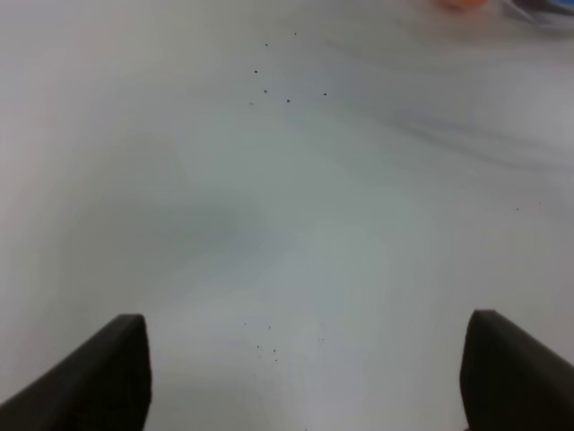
What distance separates the spot at [339, 328] from the camera? Roughly is fine.
around 14 inches
what depth is the spot at [117, 88] at
Roughly is fine.
around 19 inches
Which sits closer to the camera, the spot at [94, 411] or the spot at [12, 172], in this frame?
the spot at [94, 411]
Along the viewing direction, how far away is the spot at [50, 180]? Roughly is fine.
around 17 inches
what is distance of the spot at [290, 406] to the camera
Roughly is fine.
around 13 inches
